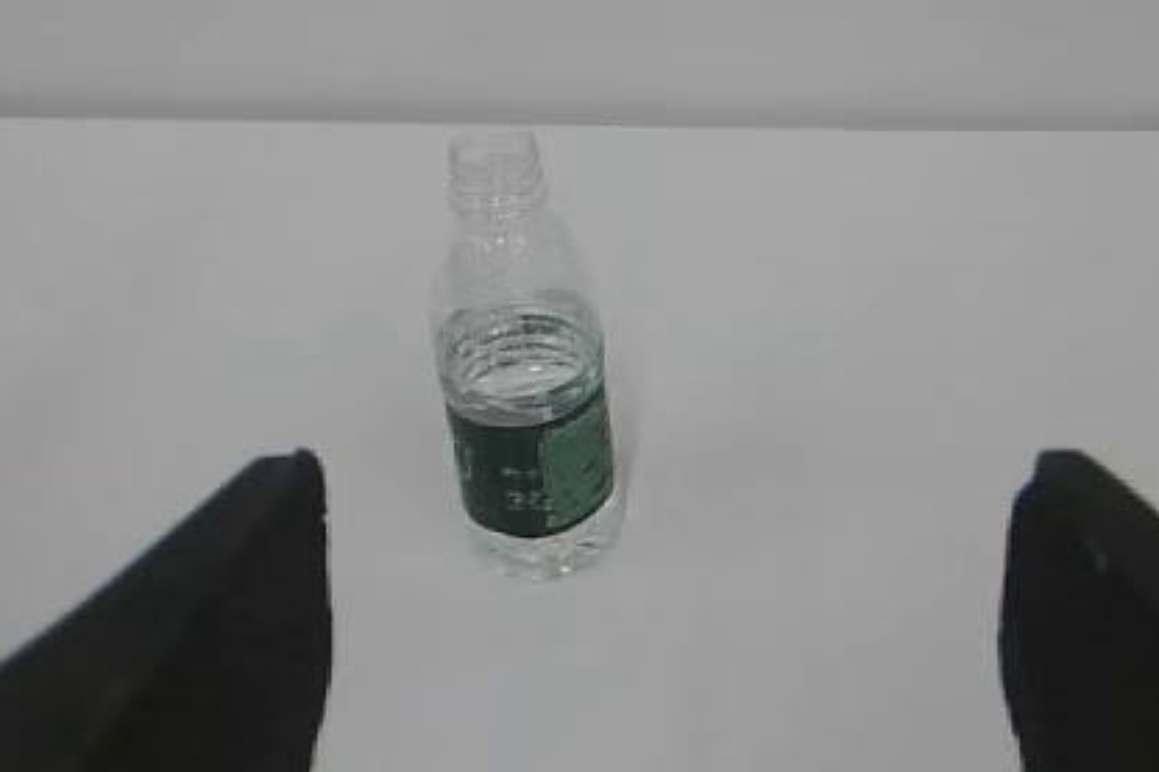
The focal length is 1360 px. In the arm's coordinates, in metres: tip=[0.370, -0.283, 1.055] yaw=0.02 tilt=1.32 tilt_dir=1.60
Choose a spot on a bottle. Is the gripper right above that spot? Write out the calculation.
Bottle: at (525, 366)
Going straight down, the gripper lands: below the picture
Offset right in the picture ≈ -0.047 m
Offset up in the picture ≈ 0.246 m
Picture right, in the arm's axes = (cos(yaw), sin(yaw)) = (cos(0.02), sin(0.02)) = (1.000, 0.020)
Picture up, in the arm's axes = (-sin(yaw), cos(yaw)) = (-0.020, 1.000)
Move = offset right × picture right + offset up × picture up = -0.047 × (1.000, 0.020) + 0.246 × (-0.020, 1.000) = (-0.052, 0.245) m
New position = tip + move = (0.370, -0.283) + (-0.052, 0.245) = (0.318, -0.038) m
Length of the move = √((-0.052)² + 0.245²) = 0.250 m
Lined up (within 0.02 m)? 0.250 ≥ 0.02, so no
